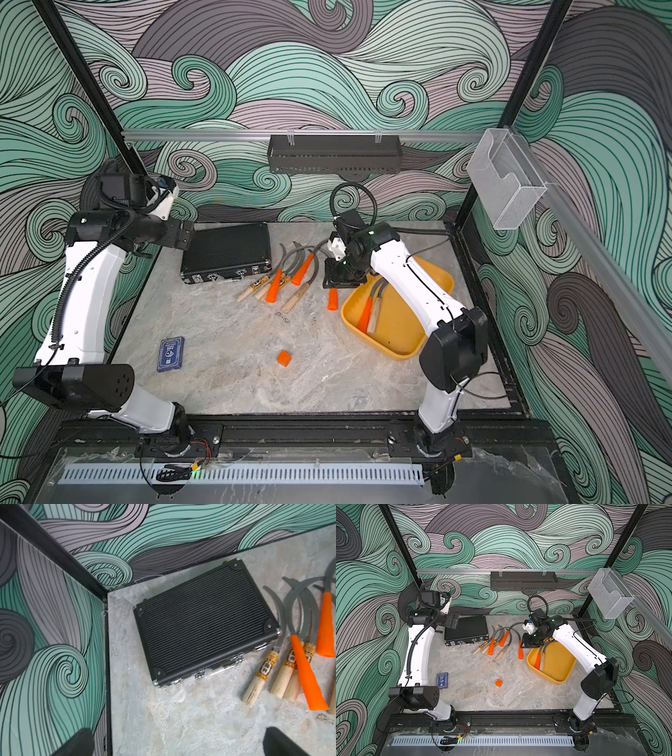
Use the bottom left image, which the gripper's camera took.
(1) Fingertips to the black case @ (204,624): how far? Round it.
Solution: 0.32 meters.
